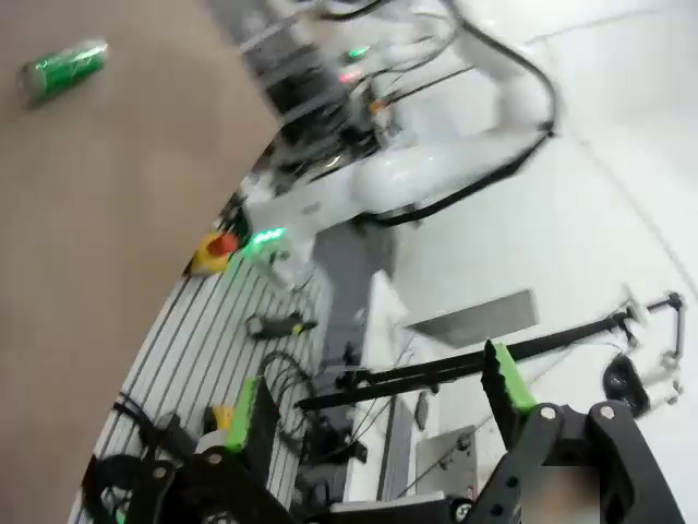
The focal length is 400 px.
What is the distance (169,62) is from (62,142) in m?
0.32

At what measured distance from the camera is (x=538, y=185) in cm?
373.7

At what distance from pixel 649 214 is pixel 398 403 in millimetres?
3112

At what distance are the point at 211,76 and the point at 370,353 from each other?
0.81m

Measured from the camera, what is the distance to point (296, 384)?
89.8 centimetres

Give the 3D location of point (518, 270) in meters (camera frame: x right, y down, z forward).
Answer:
(1.495, 0.013, 3.287)

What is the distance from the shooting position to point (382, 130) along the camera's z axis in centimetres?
249.7

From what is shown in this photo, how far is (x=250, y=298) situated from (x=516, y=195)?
365.6 cm

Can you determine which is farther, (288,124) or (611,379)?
(288,124)

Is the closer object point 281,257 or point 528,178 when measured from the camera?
point 281,257

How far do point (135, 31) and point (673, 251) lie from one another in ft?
11.69

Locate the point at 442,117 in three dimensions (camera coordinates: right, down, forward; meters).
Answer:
(0.630, -1.026, 2.507)

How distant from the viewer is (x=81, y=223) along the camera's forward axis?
15.08 inches

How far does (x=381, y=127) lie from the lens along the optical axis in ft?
8.17

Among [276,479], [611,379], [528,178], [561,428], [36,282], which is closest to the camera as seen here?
[561,428]

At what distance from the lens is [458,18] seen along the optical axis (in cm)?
66.0

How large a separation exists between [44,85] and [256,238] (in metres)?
0.59

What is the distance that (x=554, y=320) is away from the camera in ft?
9.12

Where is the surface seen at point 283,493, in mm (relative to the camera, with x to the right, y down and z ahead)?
(-140, 477, 738)

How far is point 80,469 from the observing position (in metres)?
0.29

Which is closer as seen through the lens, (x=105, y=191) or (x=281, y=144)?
(x=105, y=191)

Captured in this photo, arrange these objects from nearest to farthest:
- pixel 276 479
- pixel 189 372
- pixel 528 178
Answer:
pixel 189 372
pixel 276 479
pixel 528 178

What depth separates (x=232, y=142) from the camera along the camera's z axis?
0.72 meters
